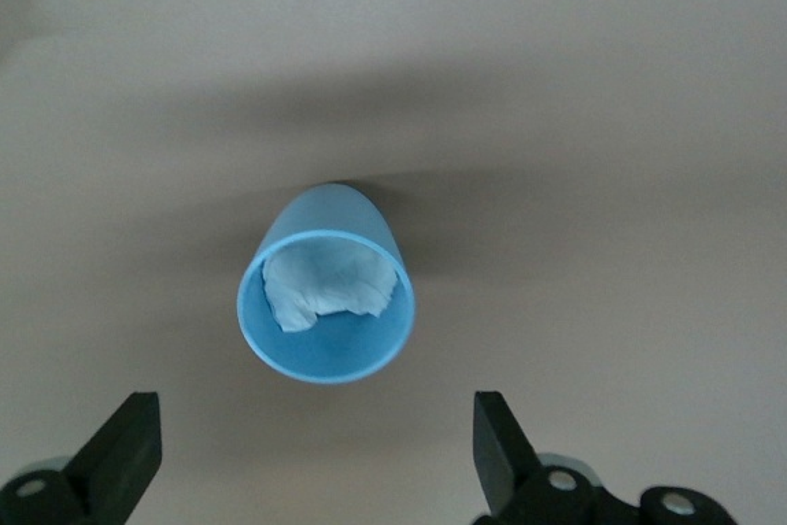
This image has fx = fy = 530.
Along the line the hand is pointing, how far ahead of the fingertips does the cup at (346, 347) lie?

0.11 metres

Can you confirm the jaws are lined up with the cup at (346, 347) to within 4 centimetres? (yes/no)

yes

